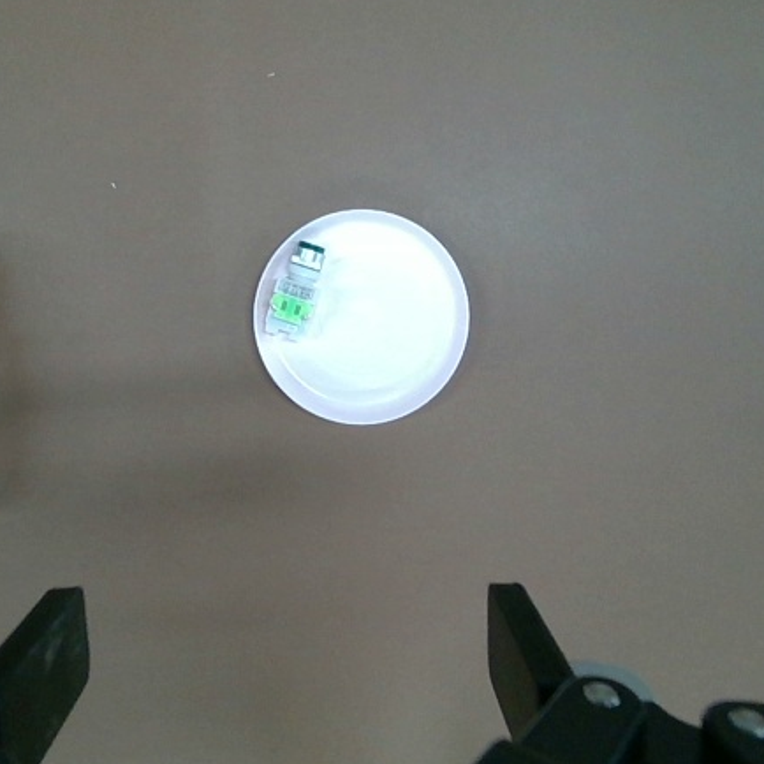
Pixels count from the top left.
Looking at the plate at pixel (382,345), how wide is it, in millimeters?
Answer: roughly 185 millimeters
